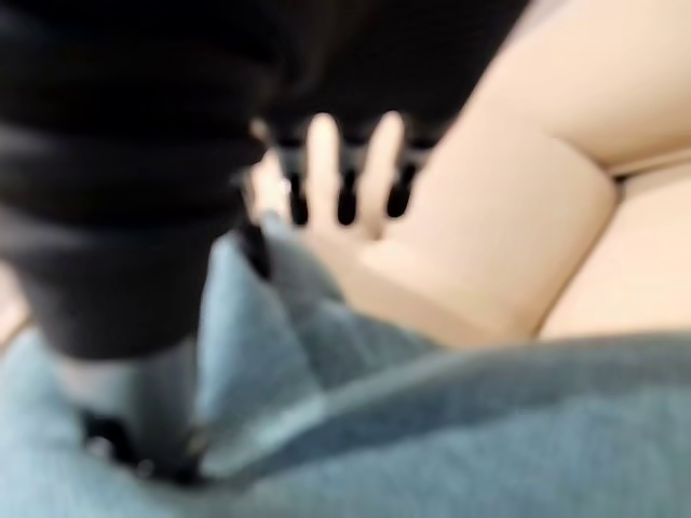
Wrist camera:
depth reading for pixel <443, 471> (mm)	89
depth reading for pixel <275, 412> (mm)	103
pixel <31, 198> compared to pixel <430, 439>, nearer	pixel <31, 198>
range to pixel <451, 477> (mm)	87
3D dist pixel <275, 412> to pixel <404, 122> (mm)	92
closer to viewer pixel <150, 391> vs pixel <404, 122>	pixel <150, 391>
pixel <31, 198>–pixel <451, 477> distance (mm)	104
